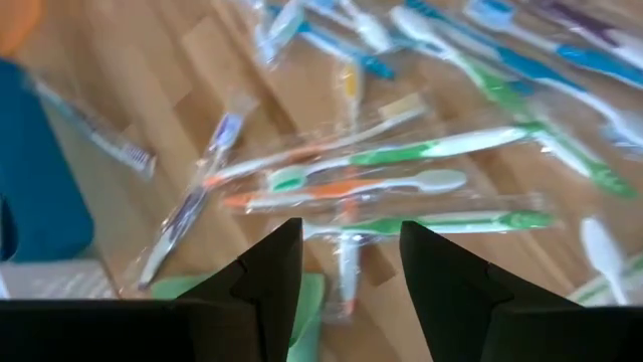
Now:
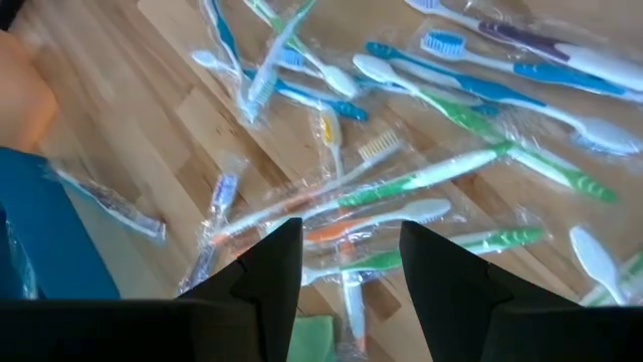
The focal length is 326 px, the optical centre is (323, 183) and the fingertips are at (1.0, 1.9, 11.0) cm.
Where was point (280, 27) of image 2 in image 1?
out of view
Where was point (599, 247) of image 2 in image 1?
[608, 241]
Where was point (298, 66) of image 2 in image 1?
[328, 9]
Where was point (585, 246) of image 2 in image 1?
[594, 239]
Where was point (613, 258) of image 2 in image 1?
[620, 252]
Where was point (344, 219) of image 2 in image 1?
[352, 178]
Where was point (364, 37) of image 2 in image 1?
out of view
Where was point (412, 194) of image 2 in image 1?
[427, 162]
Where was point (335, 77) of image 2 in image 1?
[367, 28]
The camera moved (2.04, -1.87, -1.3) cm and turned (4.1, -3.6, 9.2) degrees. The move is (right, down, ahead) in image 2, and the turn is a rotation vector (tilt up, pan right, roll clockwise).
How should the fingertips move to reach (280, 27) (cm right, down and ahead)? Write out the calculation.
Match in image 1: out of view, so can't triangulate
Depth by eye ≈ 28.1 cm
Right of the camera ≈ -3.7 cm
Down from the camera ≈ -13.6 cm
Offset = (right, down, depth) − fingertips = (-3.7, -13.6, 28.1) − (1.0, 1.9, 11.0) = (-4.7, -15.5, 17.1) cm
Between the fingers? no
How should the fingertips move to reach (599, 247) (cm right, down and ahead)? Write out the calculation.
Match in image 1: (608, 241)
Lens distortion: small
Without the rotation = (608, 241) rotated by (-4.1, 3.6, -9.2) degrees = (658, 218)
Disparity in x = 658 − 599 = 59 px
Pixels from centre = 658 − 323 = 335 px
Depth = (focal length × move right − pixels from centre × move ahead) / disparity = (326 × 2.04 − 335 × (-1.3)) / 59 = (665.04 − (-435.5)) / 59 = 1100.54 / 59 = 18.7 cm
Right of the camera ≈ 16.1 cm
Down from the camera ≈ 3.7 cm
Offset = (right, down, depth) − fingertips = (16.1, 3.7, 18.7) − (1.0, 1.9, 11.0) = (15.1, 1.8, 7.7) cm
Between the fingers? no
